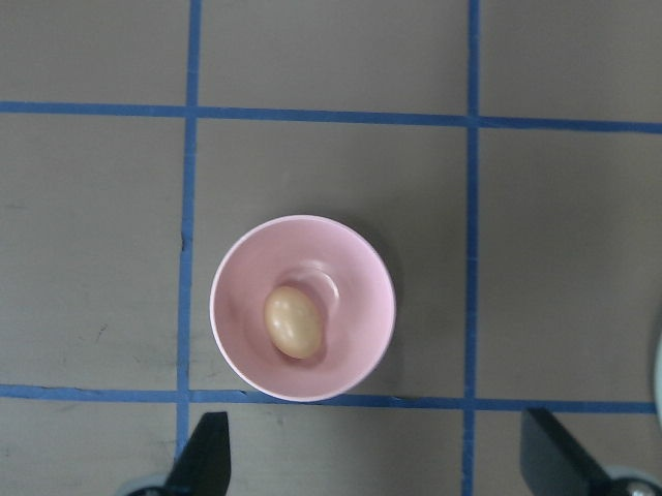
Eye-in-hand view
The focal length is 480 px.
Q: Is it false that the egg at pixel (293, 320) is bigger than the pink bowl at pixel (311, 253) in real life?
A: yes
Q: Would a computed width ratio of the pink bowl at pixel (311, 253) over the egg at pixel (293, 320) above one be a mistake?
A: no
